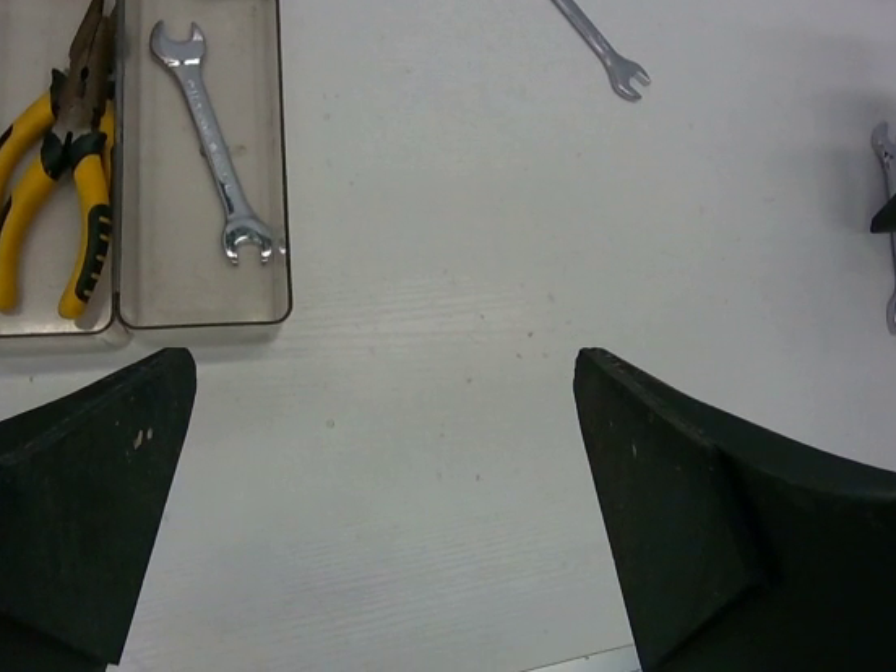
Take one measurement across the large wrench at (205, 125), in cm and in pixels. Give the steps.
Real span ≈ 12.9 cm
Edge pixels: (176, 41), (248, 243)
Apparent span = √((248 - 176)² + (243 - 41)²) = 214 px
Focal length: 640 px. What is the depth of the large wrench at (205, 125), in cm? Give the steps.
Distance = focal length × real span / apparent span = 640 × 12.9 / 214 = 38.6 cm
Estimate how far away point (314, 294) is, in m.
0.361
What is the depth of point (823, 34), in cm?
52.2
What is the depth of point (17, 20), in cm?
35.0
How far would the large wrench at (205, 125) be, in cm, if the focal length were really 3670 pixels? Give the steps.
Distance = focal length × real span / apparent span = 3670 × 12.9 / 214 = 221.2 cm
